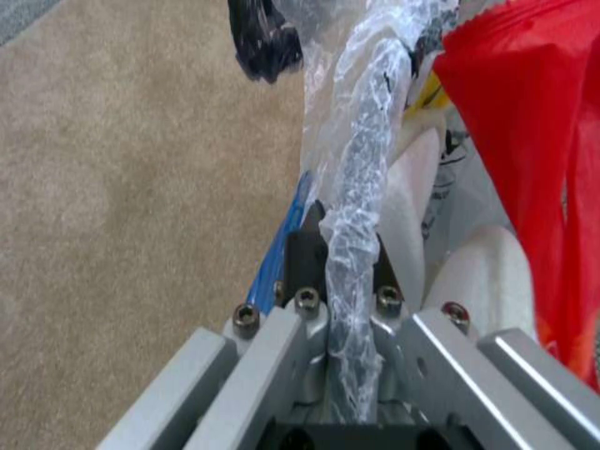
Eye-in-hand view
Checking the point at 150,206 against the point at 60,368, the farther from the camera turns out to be the point at 150,206.
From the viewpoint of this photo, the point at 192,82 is 52 cm away.
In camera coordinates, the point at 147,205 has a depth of 41 cm.
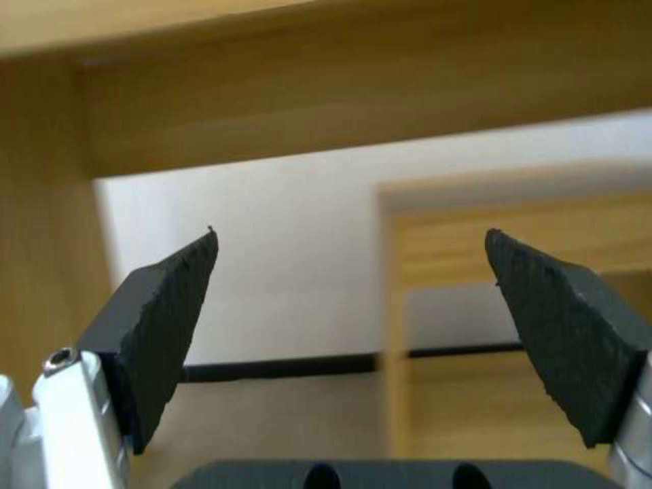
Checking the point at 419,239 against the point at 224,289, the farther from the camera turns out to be the point at 224,289.
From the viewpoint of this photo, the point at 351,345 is 101 cm away.
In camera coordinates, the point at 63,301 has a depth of 64 cm.
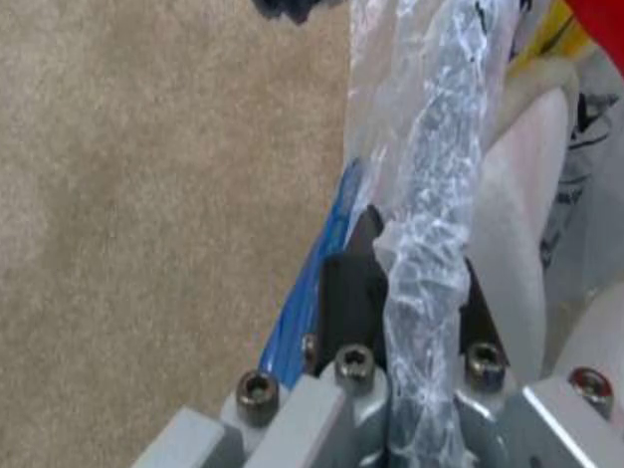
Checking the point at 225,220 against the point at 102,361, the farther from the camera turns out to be the point at 225,220.
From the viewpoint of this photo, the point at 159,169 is 47 cm away.
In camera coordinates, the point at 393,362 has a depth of 10 cm.
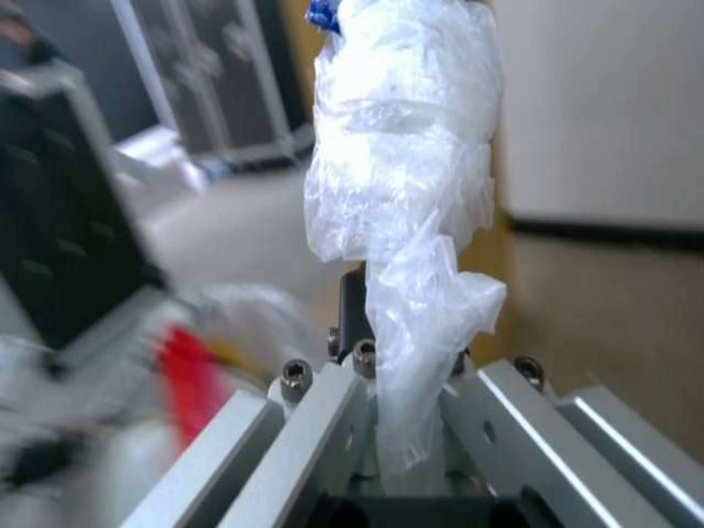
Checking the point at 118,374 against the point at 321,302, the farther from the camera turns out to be the point at 118,374.
